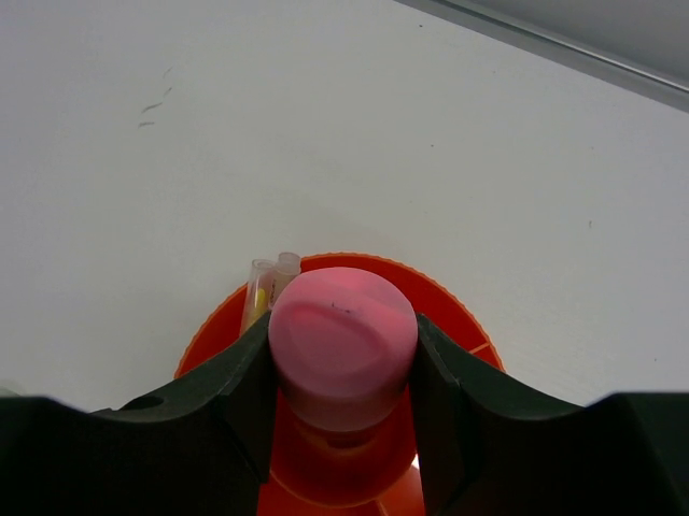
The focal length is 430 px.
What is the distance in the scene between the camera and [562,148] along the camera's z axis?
34.1 cm

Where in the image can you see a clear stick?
(258, 288)

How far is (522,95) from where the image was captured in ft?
1.187

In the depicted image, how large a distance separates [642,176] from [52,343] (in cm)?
44.9

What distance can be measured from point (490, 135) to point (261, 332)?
0.953 feet

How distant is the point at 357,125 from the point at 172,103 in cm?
15.9

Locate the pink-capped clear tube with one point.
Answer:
[341, 344]

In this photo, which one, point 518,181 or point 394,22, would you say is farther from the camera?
point 394,22

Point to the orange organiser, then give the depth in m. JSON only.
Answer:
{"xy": [437, 306], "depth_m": 0.196}

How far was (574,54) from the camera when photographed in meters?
0.380

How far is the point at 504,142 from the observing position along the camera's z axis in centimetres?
34.3

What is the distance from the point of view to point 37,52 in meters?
0.380

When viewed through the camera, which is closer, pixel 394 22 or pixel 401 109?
pixel 401 109

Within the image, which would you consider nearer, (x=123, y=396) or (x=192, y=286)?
(x=123, y=396)

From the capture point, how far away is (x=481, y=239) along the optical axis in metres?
0.310

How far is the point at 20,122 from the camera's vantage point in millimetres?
350

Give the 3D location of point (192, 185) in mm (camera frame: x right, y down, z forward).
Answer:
(-124, -60, 327)

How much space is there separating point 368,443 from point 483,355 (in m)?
0.070

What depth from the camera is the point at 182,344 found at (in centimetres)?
28.0

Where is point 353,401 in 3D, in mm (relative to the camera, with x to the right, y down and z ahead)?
(0, 36, 109)
